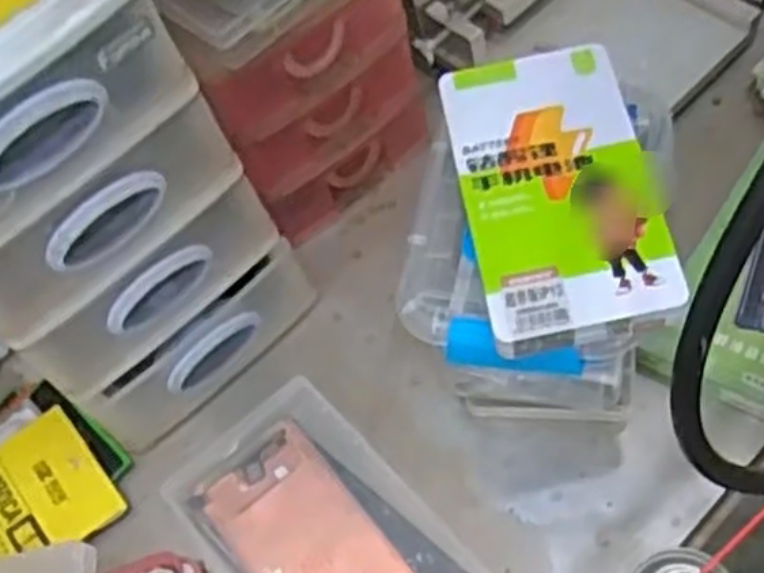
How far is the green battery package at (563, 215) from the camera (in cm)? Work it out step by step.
Edge pixels: (528, 55), (595, 326)
Physical span: about 14.1 cm
Apparent span = sqrt((595 - 528)^2 + (326 - 55)^2) = 279 px
Focal length: about 960 px
Distance = focal length * physical span / apparent span = 960 * 14.1 / 279 = 48.5 cm
